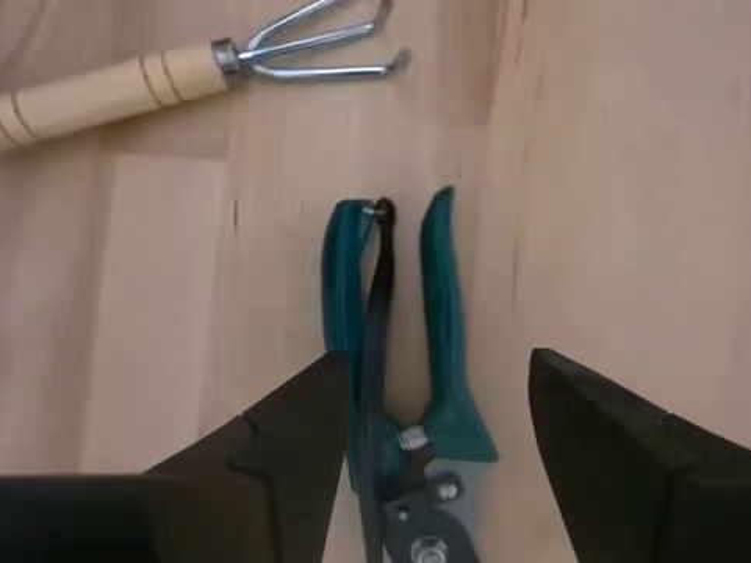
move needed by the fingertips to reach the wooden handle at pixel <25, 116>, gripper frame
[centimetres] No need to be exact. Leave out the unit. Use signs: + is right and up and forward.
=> (-13, 5, 8)
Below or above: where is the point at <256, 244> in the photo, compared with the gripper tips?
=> above
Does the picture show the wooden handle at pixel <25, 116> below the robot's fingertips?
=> no
